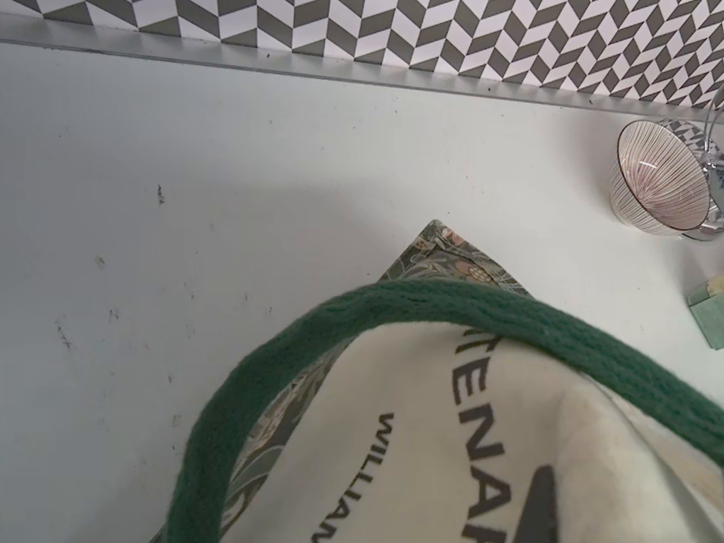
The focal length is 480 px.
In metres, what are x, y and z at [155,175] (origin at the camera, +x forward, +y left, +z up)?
(0.380, 0.135, 0.063)

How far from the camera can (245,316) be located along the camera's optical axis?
356 mm

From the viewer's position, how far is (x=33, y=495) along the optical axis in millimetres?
294

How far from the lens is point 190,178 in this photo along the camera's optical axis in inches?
15.21

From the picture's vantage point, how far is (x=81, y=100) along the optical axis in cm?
38.8

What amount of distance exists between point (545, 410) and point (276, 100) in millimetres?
390

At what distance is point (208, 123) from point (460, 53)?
0.241 m

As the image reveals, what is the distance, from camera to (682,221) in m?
0.443

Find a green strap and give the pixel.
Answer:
(388, 306)

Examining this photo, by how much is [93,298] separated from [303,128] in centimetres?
19.0

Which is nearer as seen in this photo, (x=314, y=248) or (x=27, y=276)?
(x=27, y=276)

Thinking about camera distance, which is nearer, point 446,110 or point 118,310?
point 118,310

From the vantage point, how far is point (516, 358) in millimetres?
102

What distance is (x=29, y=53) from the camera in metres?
0.392

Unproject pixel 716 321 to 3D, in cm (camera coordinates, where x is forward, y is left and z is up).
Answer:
(41.8, -36.6, -5.1)

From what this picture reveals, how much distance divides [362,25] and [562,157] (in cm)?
23.8

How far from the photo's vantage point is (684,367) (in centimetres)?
41.7

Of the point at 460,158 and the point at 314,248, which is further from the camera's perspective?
the point at 460,158
